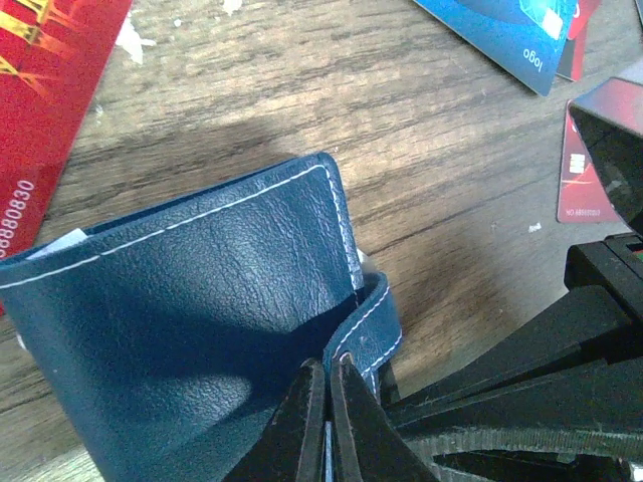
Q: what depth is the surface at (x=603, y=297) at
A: roughly 4.4 inches
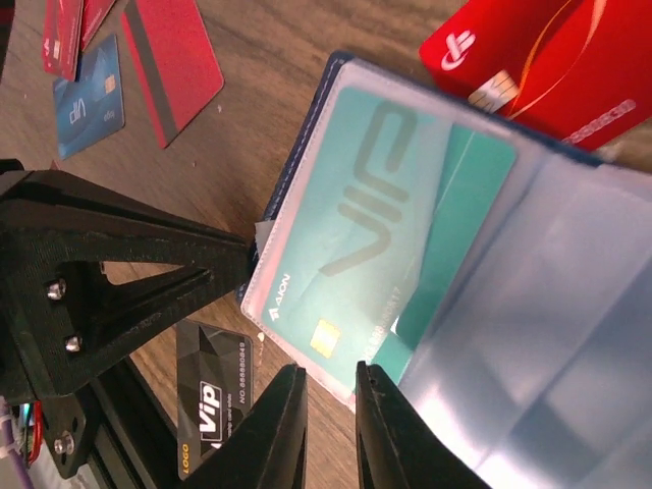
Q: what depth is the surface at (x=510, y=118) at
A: roughly 4.2 inches
